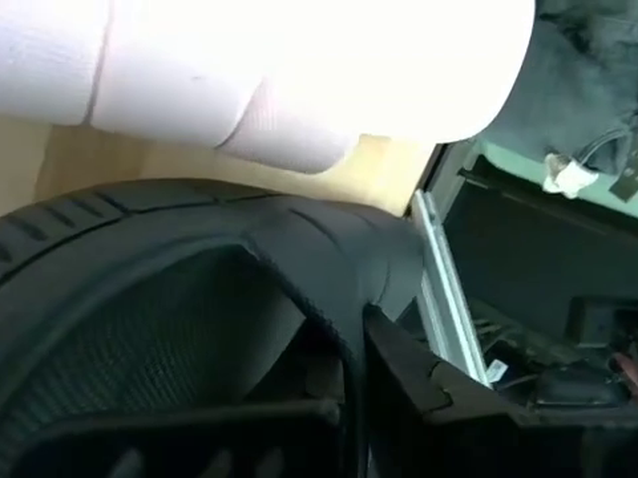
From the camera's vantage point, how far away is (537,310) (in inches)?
77.14

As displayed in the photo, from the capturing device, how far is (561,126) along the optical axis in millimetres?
522

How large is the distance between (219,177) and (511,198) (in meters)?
2.201

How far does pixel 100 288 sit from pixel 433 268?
179 mm

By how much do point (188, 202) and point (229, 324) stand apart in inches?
1.36

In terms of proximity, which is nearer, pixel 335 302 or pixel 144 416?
pixel 144 416

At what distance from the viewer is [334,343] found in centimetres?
8.0

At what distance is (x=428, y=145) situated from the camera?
210 mm

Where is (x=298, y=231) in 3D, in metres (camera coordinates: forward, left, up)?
(0.101, 0.005, 0.002)

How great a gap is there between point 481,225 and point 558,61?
5.682 feet

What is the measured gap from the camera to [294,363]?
73 mm

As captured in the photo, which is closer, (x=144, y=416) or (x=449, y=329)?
(x=144, y=416)

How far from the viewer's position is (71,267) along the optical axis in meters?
0.072

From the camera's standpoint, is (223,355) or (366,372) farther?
(223,355)

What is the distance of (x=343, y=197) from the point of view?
0.177 meters

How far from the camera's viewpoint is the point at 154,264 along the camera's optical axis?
8.1cm

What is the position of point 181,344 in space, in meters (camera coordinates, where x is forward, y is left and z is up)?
(0.101, 0.033, -0.025)

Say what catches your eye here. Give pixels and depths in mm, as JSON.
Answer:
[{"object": "black slide", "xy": [146, 331], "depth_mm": 92}]
